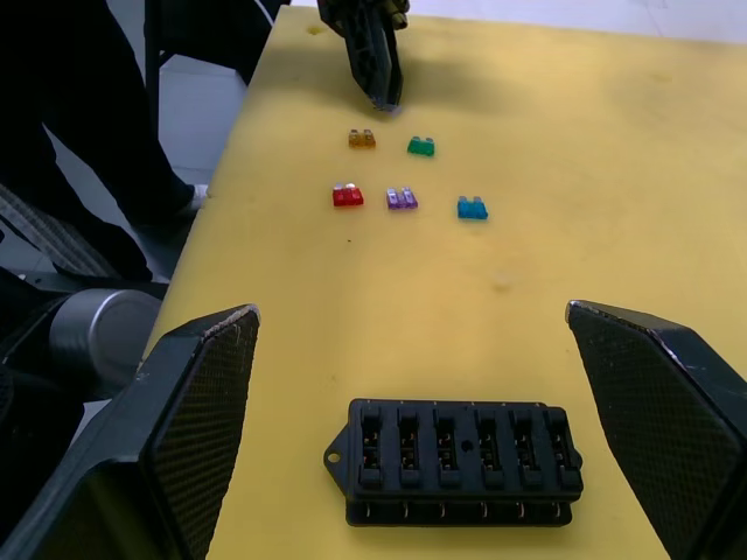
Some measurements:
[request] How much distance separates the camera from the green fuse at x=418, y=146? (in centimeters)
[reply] Depth: 31.9 cm.
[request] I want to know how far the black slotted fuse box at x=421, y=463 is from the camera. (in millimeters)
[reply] 173 mm, roughly.
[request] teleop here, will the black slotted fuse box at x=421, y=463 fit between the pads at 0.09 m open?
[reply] Yes.
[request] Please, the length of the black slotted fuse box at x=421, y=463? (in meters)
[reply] Around 0.103 m, longest side.
